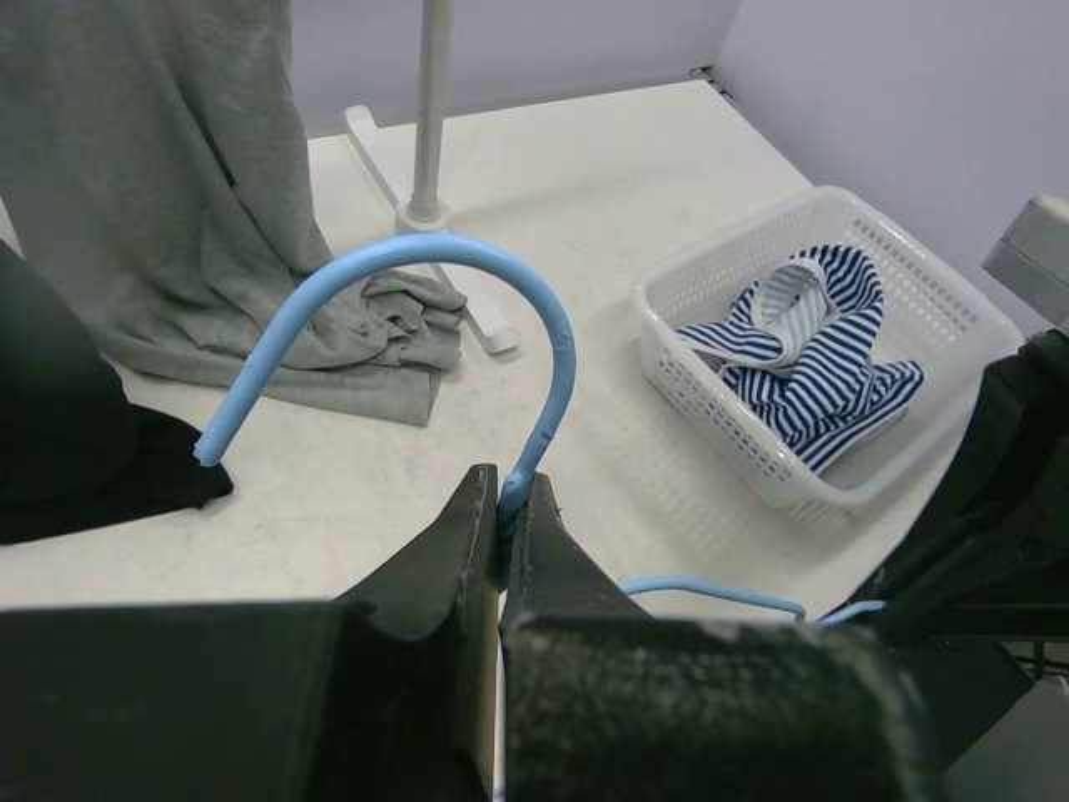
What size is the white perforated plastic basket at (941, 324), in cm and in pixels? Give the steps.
Real size ≈ 26.9 cm
Opposite edges: (719, 234), (925, 453)
Apparent size = √((925 - 719)² + (453 - 234)²) = 301 px
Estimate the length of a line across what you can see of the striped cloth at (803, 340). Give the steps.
Real size ≈ 17.7 cm
Opposite edges: (764, 281), (867, 437)
Apparent size = √((867 - 764)² + (437 - 281)²) = 187 px
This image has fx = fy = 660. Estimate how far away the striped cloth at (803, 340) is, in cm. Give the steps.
Distance = focal length × real size / apparent size = 660 × 17.7 / 187 = 62.5 cm
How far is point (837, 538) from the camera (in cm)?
59.7
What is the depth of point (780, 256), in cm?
73.4
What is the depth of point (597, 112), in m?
0.892
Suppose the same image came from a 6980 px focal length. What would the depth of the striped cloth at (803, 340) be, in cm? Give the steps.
Distance = focal length × real size / apparent size = 6980 × 17.7 / 187 = 660.7 cm
